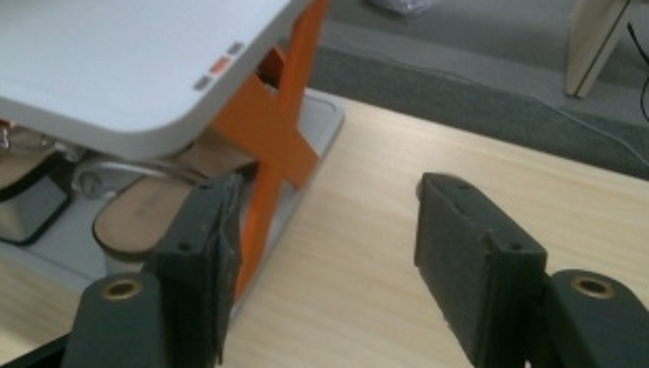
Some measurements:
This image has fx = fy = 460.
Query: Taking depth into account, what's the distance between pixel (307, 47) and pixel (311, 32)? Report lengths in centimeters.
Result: Best guess: 1.0 centimeters.
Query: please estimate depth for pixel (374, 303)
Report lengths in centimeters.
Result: Close to 30.2 centimeters.
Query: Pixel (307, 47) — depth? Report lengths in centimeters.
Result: Maybe 26.9 centimeters.
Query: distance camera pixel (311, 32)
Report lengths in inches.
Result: 10.7 inches, roughly.
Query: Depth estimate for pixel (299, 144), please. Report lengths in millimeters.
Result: I'd estimate 304 millimeters.
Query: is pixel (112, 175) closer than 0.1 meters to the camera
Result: nope
